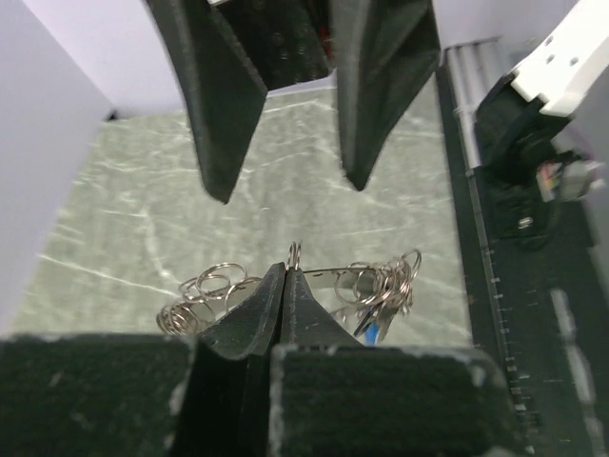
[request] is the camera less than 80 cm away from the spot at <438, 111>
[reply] Yes.
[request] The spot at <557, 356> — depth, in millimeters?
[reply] About 399 mm.
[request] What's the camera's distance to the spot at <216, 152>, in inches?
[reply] About 6.3 in.
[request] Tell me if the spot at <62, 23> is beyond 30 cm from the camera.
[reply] Yes.
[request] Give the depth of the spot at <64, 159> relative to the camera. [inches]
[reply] About 28.7 in.
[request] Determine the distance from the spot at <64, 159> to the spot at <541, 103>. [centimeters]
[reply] About 79.8 cm.
